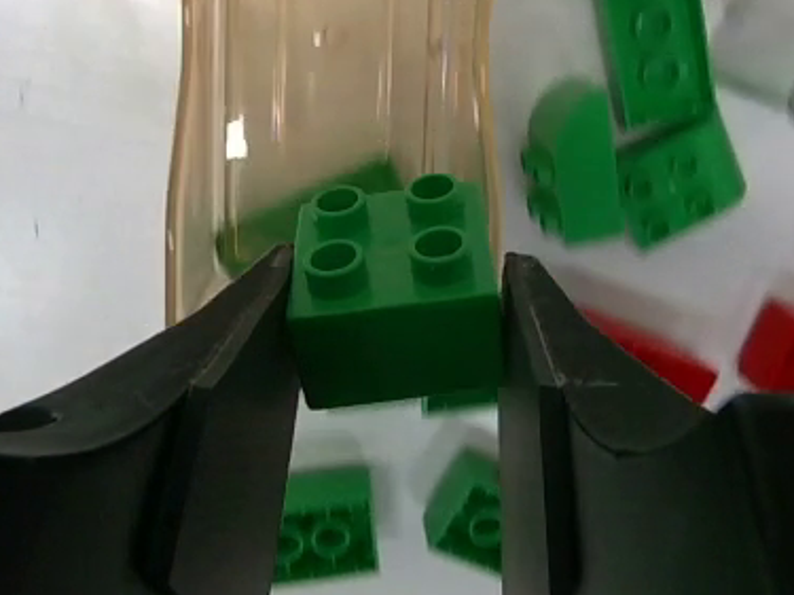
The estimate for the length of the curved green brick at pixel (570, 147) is 5 cm.
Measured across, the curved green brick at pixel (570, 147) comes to 3 cm.
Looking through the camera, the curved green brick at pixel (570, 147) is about 25 cm away.
